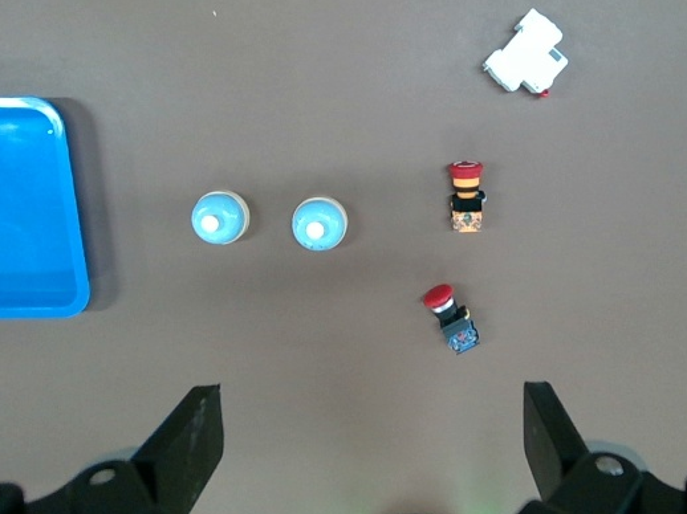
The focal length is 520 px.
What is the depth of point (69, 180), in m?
0.583
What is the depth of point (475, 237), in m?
0.614
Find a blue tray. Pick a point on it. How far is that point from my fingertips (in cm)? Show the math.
Where the fingertips would meet: pixel (372, 392), depth ~ 16.4 cm
Blue tray: pixel (33, 273), depth ~ 63.8 cm
Ahead = object depth - fingertip depth = 63.8 - 16.4 = 47.4 cm
Right of the fingertips ~ -45.7 cm
Down from the fingertips ~ 2.5 cm
Distance = sqrt(ahead**2 + right**2 + down**2) = sqrt(47.4**2 + (-45.7)**2 + 2.5**2) = 65.9 cm
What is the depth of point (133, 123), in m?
0.600
